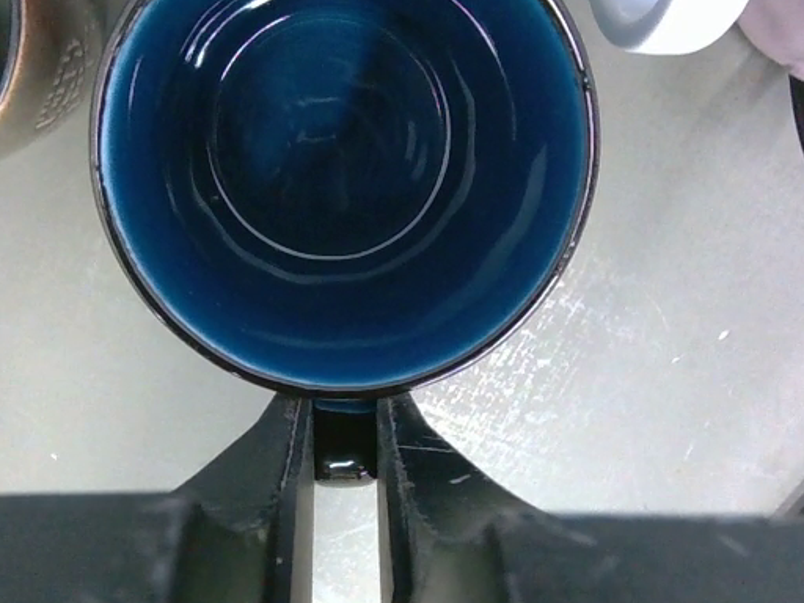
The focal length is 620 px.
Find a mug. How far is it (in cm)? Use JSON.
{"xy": [344, 124], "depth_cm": 15.2}
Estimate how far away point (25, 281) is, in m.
0.20
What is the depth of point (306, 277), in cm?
14.6
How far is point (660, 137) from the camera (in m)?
0.19
